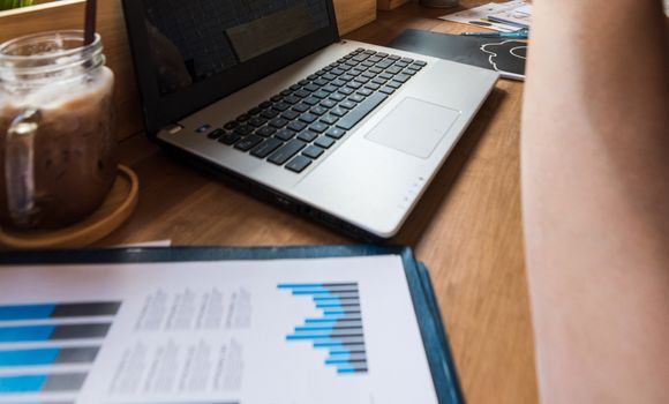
> What is the distance between the camera and the laptop keyboard?
A) 108.6 cm
B) 16.6 cm
C) 58.1 cm
D) 31.1 cm
C
> The laptop key at pixel (361, 111) is how far from the camera?
A) 58.0 cm
B) 28.7 cm
A
> depth from camera for the point at (353, 315)
A) 24.5 cm
B) 39.4 cm
B
